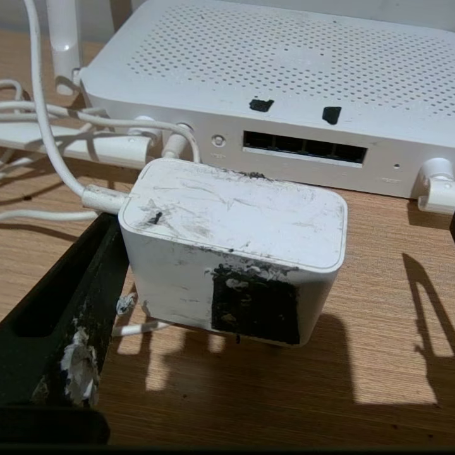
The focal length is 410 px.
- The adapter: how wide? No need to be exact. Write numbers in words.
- Fifty millimetres.
